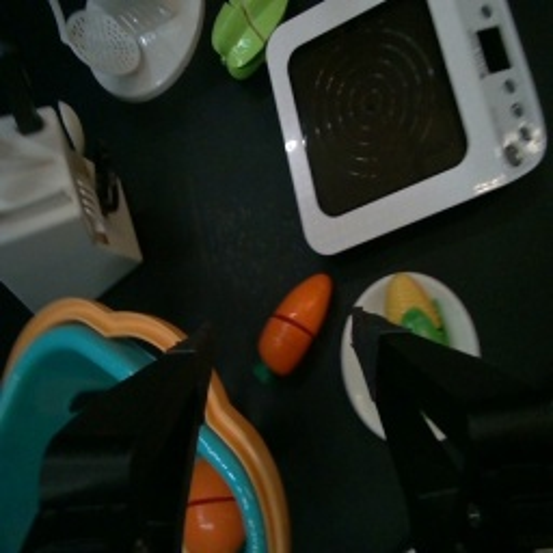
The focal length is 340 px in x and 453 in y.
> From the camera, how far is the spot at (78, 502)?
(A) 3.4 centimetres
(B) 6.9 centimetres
B
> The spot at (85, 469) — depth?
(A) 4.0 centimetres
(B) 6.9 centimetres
B
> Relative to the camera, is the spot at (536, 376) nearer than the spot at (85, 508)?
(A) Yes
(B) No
B
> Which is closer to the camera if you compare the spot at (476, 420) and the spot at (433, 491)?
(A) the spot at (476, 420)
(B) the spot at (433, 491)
A
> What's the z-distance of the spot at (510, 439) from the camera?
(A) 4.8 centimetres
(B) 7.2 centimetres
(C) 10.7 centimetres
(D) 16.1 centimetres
B
